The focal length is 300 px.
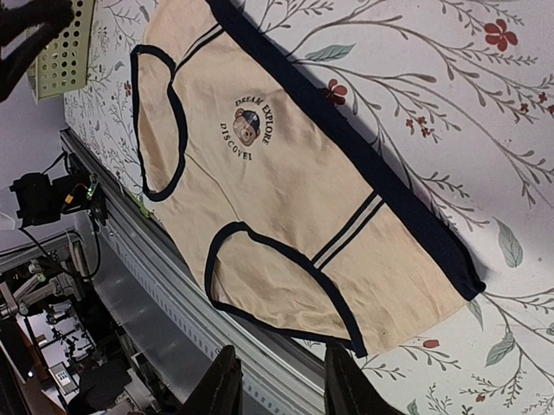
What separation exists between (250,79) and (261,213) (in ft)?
0.275

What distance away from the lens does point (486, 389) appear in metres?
0.129

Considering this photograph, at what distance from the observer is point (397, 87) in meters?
0.122

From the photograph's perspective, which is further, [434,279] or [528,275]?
[434,279]

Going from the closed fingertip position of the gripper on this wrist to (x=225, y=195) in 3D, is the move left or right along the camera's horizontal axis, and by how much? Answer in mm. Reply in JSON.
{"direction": "left", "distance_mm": 41}

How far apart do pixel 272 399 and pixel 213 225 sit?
0.712 ft

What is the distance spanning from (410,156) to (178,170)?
18.3 cm

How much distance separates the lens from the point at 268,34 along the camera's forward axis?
154 mm

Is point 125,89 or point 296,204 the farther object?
point 125,89

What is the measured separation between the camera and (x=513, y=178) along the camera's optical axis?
0.328 ft

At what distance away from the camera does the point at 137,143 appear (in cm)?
27.7

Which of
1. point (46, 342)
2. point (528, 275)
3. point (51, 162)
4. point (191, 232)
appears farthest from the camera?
point (46, 342)

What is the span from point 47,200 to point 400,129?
51.7cm

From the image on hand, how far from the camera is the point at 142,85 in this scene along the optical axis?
0.256m

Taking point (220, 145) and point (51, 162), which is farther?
point (51, 162)

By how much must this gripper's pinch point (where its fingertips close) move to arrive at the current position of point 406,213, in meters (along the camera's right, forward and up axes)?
(0.061, 0.042, 0.049)

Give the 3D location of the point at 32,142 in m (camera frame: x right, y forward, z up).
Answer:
(-0.573, 0.512, 0.147)

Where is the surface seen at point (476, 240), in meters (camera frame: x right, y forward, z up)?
(0.095, 0.119, -0.017)

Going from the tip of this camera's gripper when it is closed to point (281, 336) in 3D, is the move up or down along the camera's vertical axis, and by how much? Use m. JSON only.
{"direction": "down", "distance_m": 0.067}

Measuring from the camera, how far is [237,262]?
0.780ft

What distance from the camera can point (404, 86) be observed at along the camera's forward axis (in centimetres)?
12.0

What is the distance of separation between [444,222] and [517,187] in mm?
40

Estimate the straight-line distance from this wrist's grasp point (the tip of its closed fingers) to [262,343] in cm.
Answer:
18.8

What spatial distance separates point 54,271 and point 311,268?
136.5 cm

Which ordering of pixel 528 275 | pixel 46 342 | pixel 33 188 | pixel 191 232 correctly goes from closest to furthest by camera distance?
pixel 528 275 < pixel 191 232 < pixel 33 188 < pixel 46 342

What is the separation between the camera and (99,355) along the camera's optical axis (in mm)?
2481

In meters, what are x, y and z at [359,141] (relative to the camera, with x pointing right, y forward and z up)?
(0.040, 0.138, 0.031)
